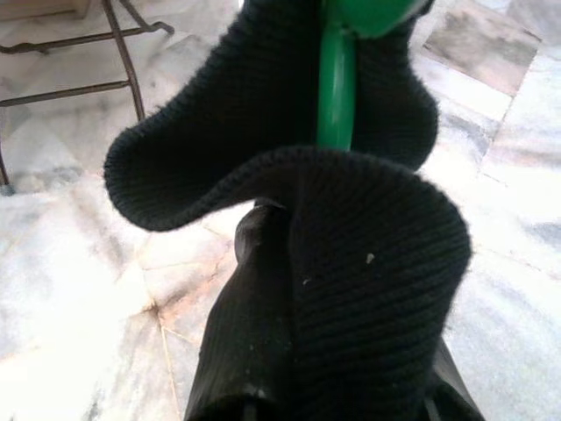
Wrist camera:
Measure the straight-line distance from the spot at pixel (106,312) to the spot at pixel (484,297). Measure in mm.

826 mm

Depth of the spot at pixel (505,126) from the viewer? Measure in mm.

938 mm

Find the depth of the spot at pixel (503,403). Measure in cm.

63.6 cm

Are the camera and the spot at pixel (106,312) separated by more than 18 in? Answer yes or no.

Yes

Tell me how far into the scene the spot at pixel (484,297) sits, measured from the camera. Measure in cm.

73.9 cm

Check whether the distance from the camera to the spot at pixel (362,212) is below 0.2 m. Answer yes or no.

Yes

